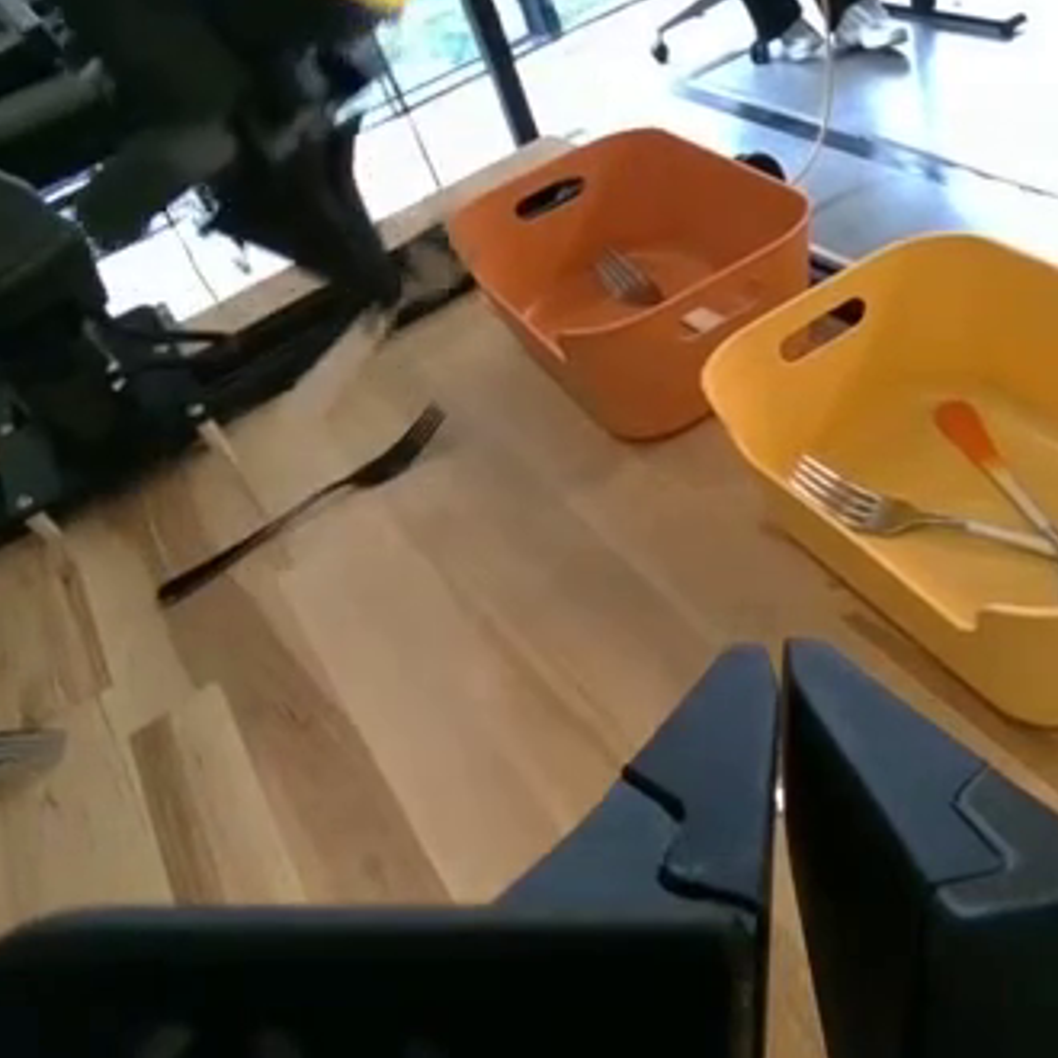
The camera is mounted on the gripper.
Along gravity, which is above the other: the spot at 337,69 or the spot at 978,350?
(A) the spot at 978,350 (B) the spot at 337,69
B
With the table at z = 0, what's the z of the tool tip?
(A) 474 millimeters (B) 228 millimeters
B
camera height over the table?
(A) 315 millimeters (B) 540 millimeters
A
